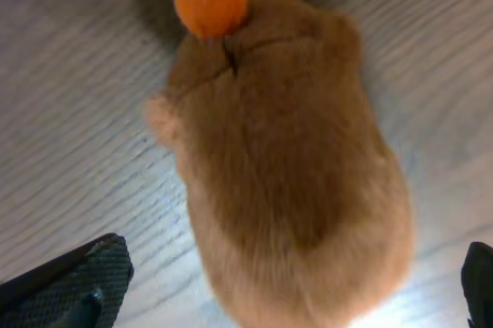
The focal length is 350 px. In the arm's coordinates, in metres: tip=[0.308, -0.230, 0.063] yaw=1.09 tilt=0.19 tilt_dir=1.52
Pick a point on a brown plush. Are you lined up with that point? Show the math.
Brown plush: at (258, 113)
Where the gripper would land: (289, 267)
Error right in the image ≈ -0.006 m
Error up in the image ≈ 0.042 m
Image right, in the arm's axes = (cos(yaw), sin(yaw)) = (cos(1.09), sin(1.09)) = (0.462, 0.887)
Image up, in the arm's axes = (-sin(yaw), cos(yaw)) = (-0.887, 0.462)
Move = error right × image right + error up × image up = -0.006 × (0.462, 0.887) + 0.042 × (-0.887, 0.462) = (-0.040, 0.014) m
Target = tip + move = (0.308, -0.230) + (-0.040, 0.014) = (0.268, -0.216) m
Distance to move = √((-0.040)² + 0.014²) = 0.042 m
Lined up (within 0.02 m)? 0.042 ≥ 0.02, so no
